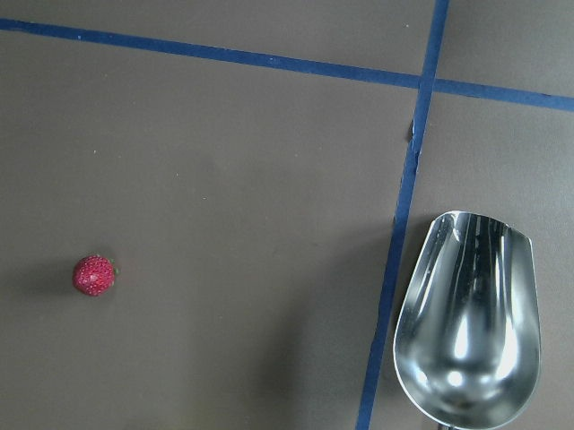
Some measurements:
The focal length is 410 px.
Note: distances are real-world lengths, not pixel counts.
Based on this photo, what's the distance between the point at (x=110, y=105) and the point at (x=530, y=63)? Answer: 32.9 centimetres.
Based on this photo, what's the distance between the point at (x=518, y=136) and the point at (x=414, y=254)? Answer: 11.7 centimetres.
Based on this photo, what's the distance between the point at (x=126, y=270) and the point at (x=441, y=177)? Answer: 26.2 centimetres.
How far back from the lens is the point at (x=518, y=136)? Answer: 30.9 centimetres.
